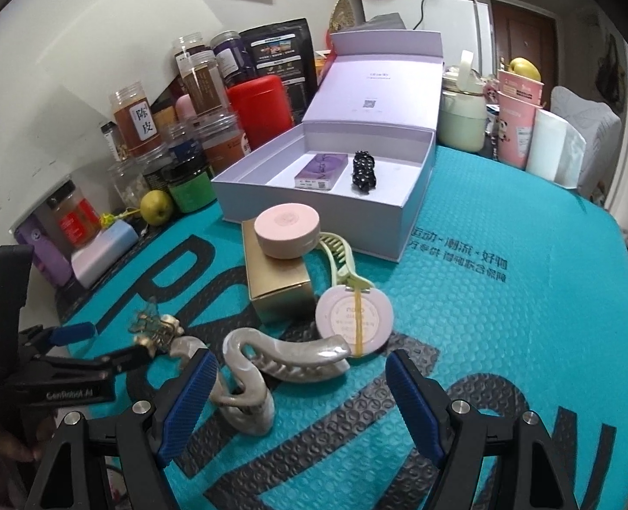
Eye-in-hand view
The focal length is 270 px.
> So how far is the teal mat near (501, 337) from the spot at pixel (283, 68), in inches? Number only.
21.5
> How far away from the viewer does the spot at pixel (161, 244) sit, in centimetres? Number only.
32.3
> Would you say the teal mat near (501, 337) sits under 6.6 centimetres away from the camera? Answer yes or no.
No
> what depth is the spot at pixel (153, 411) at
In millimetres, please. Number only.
62
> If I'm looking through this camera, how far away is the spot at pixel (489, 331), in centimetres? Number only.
16.7
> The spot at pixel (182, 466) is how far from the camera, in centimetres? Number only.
12.1
